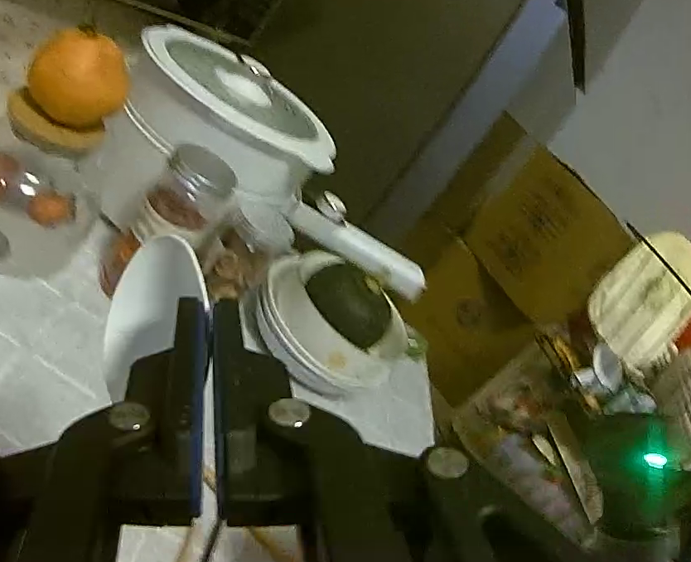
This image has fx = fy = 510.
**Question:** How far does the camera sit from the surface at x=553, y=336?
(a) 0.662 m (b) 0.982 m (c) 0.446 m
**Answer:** (a) 0.662 m

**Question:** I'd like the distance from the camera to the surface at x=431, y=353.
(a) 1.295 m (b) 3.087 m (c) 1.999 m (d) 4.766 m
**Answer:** (a) 1.295 m

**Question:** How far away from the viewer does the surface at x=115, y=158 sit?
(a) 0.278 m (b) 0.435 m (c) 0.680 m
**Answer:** (b) 0.435 m

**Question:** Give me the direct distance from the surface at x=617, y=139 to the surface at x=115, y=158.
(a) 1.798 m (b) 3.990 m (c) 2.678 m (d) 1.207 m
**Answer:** (a) 1.798 m

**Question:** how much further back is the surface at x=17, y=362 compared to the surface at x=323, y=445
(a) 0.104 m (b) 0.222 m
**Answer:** (b) 0.222 m

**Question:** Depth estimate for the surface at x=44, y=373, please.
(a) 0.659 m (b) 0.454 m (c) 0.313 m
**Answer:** (c) 0.313 m

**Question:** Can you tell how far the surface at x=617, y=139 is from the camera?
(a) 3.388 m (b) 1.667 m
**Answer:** (b) 1.667 m

